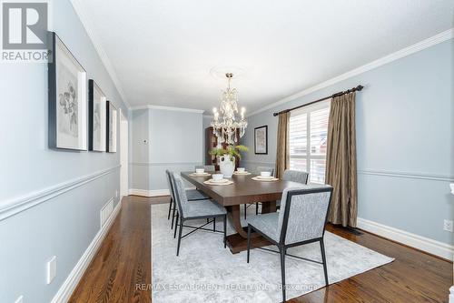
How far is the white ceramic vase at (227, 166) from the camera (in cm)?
292.8
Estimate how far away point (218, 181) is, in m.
2.43
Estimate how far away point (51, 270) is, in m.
1.27
